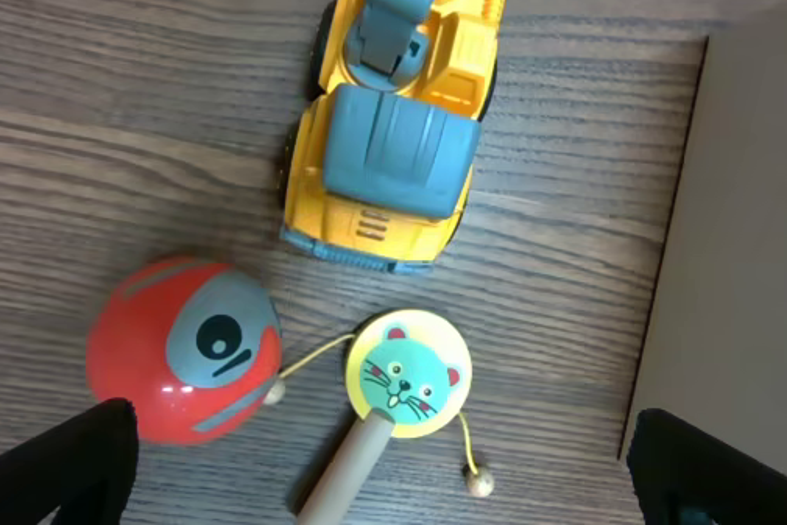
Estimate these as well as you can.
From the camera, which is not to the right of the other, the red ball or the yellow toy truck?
The red ball.
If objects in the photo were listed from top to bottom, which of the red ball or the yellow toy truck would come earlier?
The yellow toy truck.
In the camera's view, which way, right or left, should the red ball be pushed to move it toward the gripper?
Right.
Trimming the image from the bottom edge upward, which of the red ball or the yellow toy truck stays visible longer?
The yellow toy truck.
